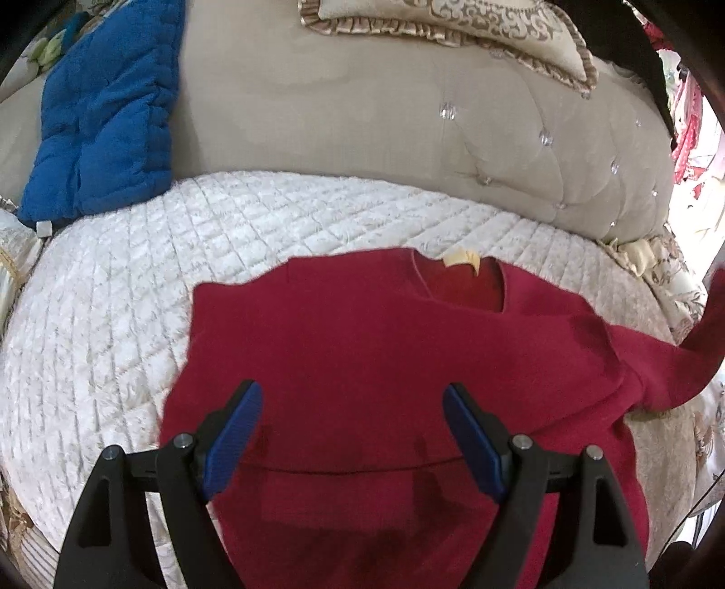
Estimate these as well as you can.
The estimated depth of the small dark red sweater located at 385,362 from the camera is 161 millimeters.
Seen from the camera, the yellow tag located at 460,259 lies at a depth of 240 millimeters.
The range offset of the point at 360,112 beyond the white quilted seat cover located at 118,308 is 112 millimeters.
Measured from the camera, the farther of the point at 355,524 and the point at 305,275 is the point at 305,275.
The depth of the point at 270,507 is 108 millimeters.
Between the point at 413,311 and the point at 299,278, the one closer to the camera is the point at 413,311.
By my estimate, the point at 501,165 is 330 millimeters from the camera.
